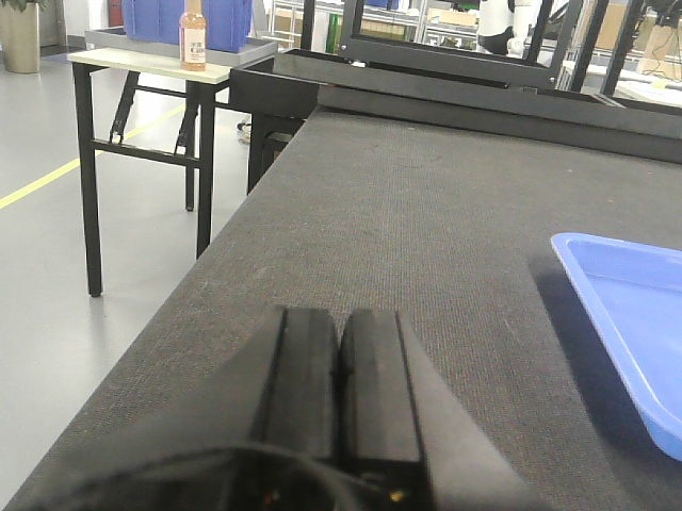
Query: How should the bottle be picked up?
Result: Gently around its body, kept upright
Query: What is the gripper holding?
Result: The gripper doesn't appear to be holding anything.
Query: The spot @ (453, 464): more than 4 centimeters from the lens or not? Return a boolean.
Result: True
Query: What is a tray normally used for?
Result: Holding or carrying items
